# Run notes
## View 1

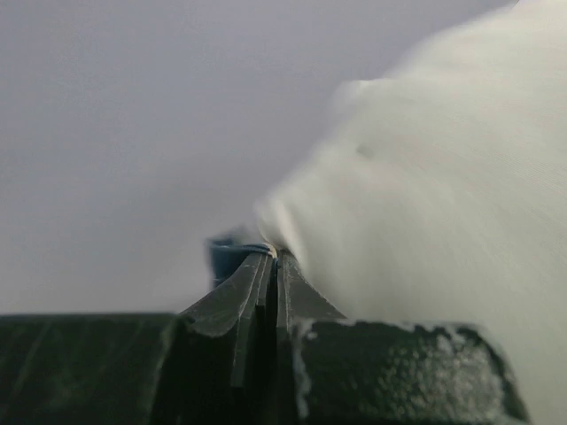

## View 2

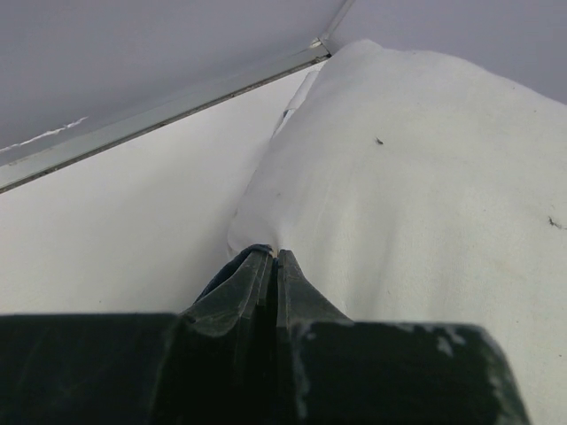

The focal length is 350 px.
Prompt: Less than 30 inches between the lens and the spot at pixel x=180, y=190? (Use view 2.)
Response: yes

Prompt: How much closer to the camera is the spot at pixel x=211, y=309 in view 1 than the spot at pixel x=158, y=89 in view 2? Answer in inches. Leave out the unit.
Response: 12.9

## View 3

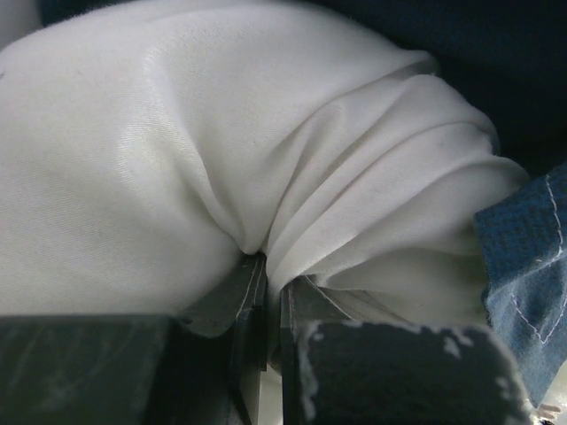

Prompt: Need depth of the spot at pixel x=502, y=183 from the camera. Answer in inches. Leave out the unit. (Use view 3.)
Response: 4.0

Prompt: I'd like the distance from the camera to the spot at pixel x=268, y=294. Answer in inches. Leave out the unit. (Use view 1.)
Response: 4.3

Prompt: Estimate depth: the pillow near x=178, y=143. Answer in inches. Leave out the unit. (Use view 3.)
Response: 3.8

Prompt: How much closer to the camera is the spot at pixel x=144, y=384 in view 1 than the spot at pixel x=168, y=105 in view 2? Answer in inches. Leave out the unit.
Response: 15.6

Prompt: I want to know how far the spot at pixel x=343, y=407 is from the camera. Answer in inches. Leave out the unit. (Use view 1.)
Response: 1.2

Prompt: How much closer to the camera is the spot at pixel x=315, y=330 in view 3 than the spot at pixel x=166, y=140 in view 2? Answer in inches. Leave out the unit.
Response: 14.6

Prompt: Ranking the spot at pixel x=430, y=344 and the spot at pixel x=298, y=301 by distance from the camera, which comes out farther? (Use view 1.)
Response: spot at pixel x=298, y=301

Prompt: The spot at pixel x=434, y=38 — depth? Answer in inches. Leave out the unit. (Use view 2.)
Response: 20.6

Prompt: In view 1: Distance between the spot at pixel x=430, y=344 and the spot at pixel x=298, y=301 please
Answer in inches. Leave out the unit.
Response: 2.2

